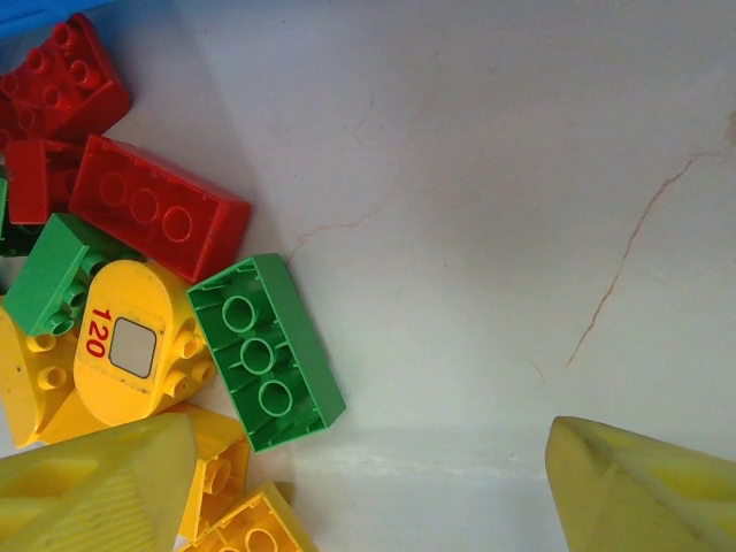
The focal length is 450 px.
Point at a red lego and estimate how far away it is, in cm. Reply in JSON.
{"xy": [185, 223], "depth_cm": 16.1}
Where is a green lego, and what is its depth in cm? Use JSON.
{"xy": [267, 350], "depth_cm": 16.2}
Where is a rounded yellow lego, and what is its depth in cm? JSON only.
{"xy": [142, 361], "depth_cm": 15.9}
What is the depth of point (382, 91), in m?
0.158
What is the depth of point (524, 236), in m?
0.148
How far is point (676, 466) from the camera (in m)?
0.071
